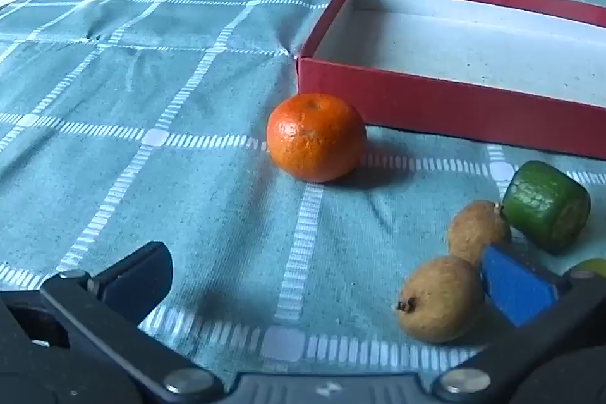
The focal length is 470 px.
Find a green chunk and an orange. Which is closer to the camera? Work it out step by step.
Green chunk: pixel (546, 206), depth ≈ 17.2 cm
Orange: pixel (315, 138), depth ≈ 19.9 cm
Comparison: 17.2 < 19.9
Closer: green chunk
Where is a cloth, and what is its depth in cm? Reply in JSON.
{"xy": [90, 122], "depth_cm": 24.5}
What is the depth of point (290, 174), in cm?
20.9
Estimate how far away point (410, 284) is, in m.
0.143
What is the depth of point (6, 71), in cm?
29.3
